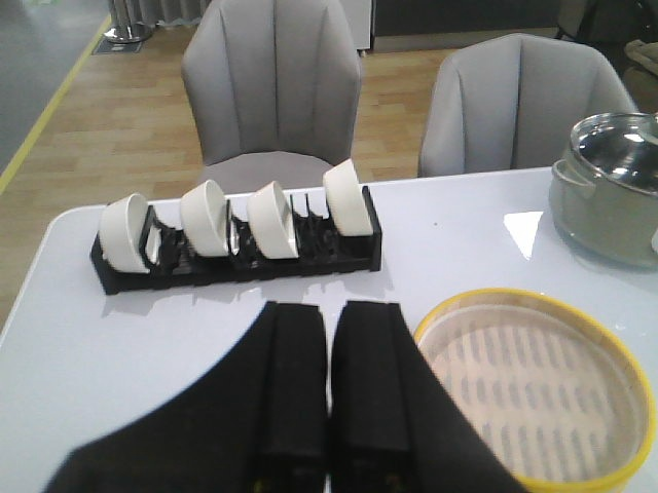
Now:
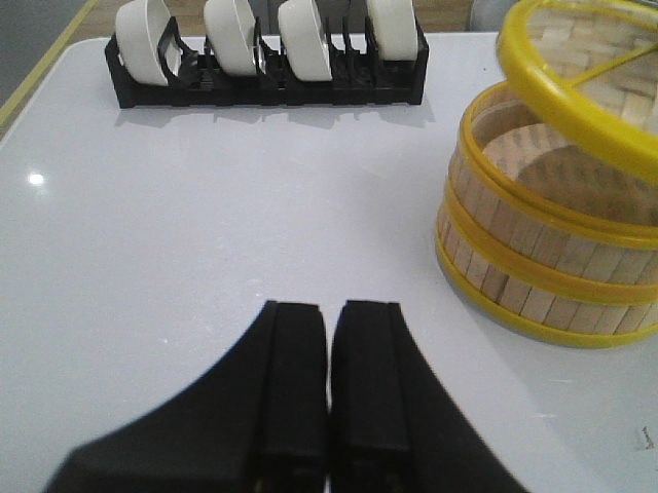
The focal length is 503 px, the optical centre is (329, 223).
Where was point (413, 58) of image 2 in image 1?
[370, 234]
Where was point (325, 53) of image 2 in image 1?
[289, 235]
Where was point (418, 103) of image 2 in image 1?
[378, 269]
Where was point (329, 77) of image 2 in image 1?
[295, 255]
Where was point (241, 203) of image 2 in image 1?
hidden
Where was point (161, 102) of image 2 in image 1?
[144, 287]
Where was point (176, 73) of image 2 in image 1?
[155, 260]
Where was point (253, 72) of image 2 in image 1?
[226, 253]
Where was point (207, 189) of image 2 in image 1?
hidden
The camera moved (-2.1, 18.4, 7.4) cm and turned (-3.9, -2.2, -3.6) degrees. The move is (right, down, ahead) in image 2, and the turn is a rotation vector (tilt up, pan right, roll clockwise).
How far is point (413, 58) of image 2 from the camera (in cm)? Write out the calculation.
In image 1: (370, 234)
Lens distortion: small
With the camera's turn undone = (370, 234) rotated by (3.9, 2.2, 3.6) degrees = (390, 203)
Disparity in y = 203 - 58 = 145 px
Pixels from centre = 203 - 223 = -20 px
Depth = (focal length · move down - pixels from centre · move ahead) / disparity = (503 · 18.4 - (-20) · 7.4) / 145 = (9255.2 - (-148)) / 145 = 9403.2 / 145 = 64.8 cm
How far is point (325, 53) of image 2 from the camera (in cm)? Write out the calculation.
In image 1: (289, 235)
Lens distortion: small
With the camera's turn undone = (289, 235) rotated by (3.9, 2.2, 3.6) degrees = (309, 199)
Disparity in y = 199 - 53 = 146 px
Pixels from centre = 199 - 223 = -24 px
Depth = (focal length · move down - pixels from centre · move ahead) / disparity = (503 · 18.4 - (-24) · 7.4) / 146 = (9255.2 - (-177.6)) / 146 = 9432.8 / 146 = 64.6 cm
